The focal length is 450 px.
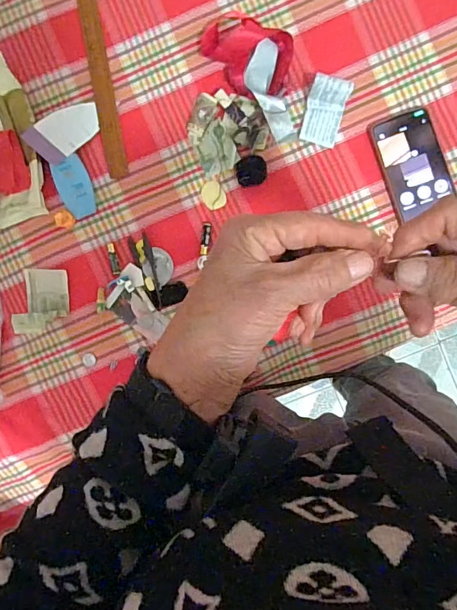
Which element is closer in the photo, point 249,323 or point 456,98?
point 249,323

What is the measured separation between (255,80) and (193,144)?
110 mm

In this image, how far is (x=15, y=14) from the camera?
1.991ft

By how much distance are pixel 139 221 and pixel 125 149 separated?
0.100 metres

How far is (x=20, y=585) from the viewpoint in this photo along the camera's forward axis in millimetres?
253

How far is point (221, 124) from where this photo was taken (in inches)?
23.69

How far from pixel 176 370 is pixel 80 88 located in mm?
514

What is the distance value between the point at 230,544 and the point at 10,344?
1.665ft

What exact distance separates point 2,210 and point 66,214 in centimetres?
8.7

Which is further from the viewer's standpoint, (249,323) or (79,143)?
(79,143)

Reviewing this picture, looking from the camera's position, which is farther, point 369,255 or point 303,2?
point 303,2

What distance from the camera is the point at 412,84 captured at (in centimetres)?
60.8

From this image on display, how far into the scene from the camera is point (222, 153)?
1.984 feet

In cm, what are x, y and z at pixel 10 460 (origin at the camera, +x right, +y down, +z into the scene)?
(-30.8, 22.0, 62.5)

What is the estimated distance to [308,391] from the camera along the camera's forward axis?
49.11 inches

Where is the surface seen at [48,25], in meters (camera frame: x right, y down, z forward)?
(-0.247, -0.383, 0.608)

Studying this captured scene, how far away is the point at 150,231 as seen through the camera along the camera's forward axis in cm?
61.3

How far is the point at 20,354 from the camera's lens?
620 millimetres

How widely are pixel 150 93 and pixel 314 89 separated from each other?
0.715ft

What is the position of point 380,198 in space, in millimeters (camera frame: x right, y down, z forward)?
(199, -140, 607)

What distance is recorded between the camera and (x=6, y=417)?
61.5cm
